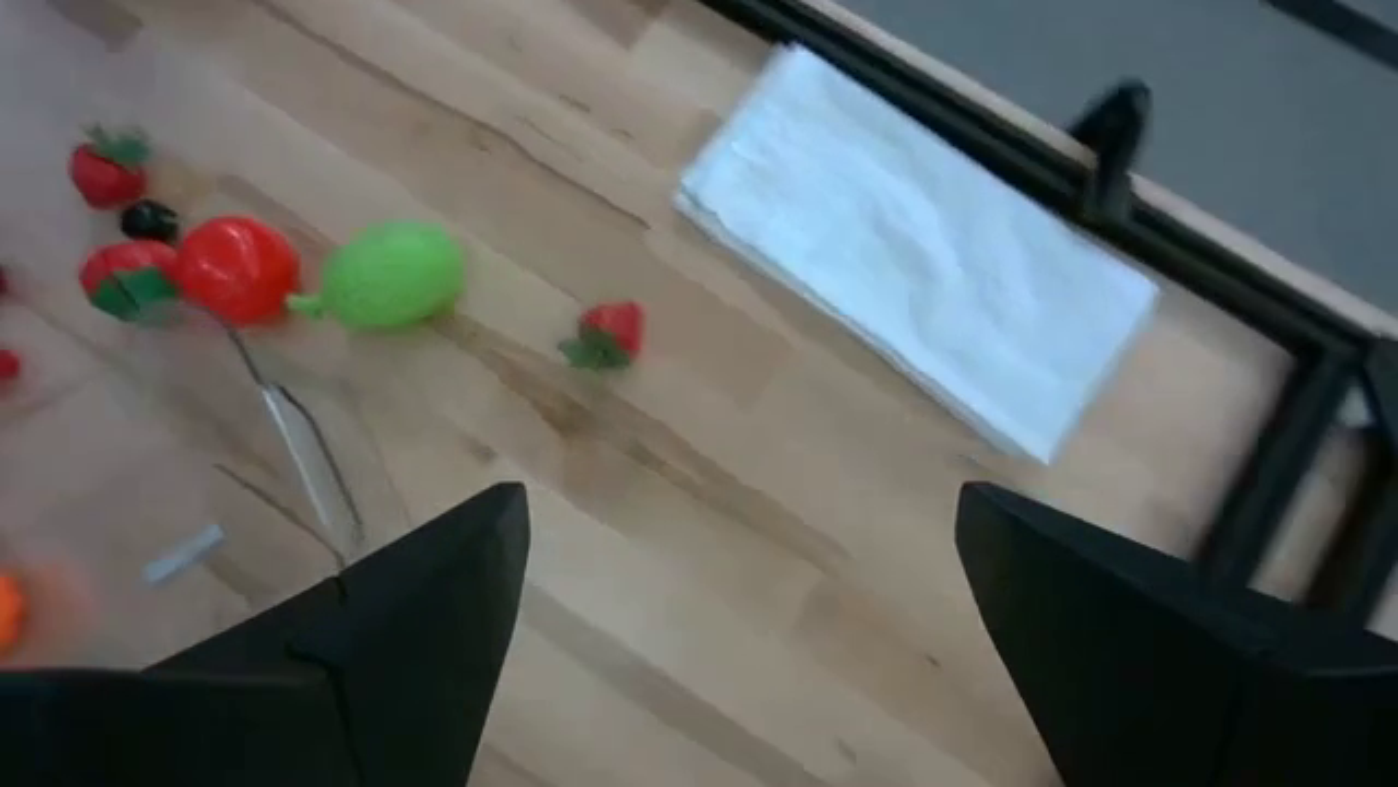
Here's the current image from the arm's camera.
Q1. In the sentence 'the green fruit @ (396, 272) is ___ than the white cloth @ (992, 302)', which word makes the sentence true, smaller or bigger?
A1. smaller

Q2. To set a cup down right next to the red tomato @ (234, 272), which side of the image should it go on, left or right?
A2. left

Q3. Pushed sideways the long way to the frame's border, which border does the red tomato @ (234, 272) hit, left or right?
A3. right

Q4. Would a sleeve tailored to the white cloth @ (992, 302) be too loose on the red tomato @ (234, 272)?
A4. yes

